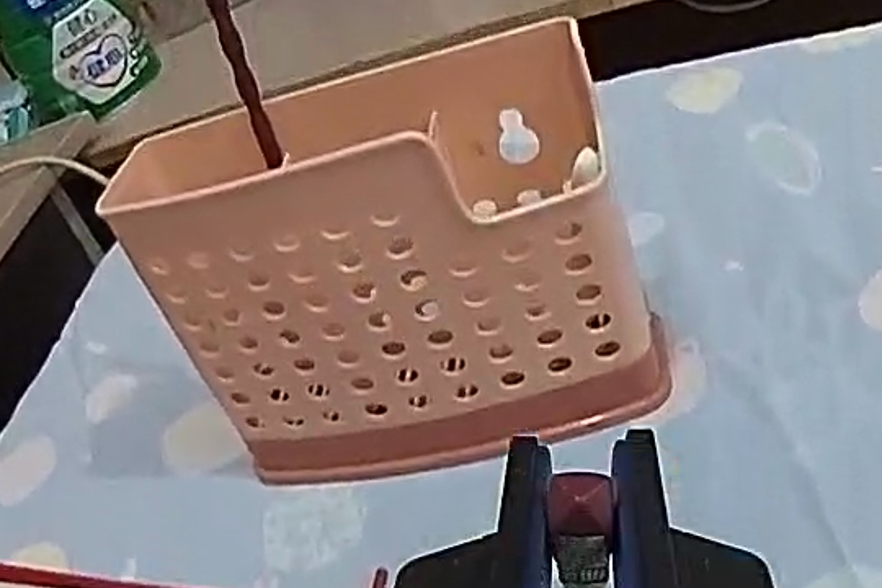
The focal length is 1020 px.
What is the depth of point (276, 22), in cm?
85.5
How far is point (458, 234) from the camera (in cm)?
34.5
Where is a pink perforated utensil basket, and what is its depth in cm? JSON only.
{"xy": [397, 250], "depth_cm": 34.9}
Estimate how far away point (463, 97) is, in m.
0.38
